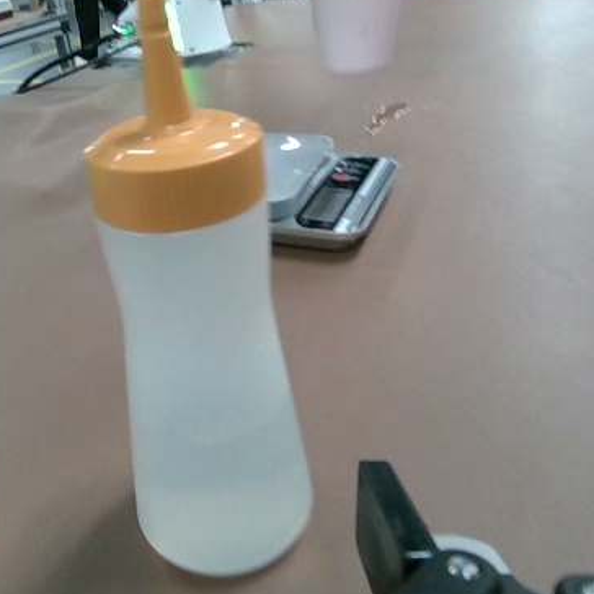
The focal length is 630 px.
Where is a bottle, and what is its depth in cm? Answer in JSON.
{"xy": [177, 175], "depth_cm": 16.4}
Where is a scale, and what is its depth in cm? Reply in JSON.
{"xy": [325, 195], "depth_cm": 47.2}
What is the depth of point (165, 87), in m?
0.177
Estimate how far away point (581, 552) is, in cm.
22.5
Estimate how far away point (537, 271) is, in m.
0.389
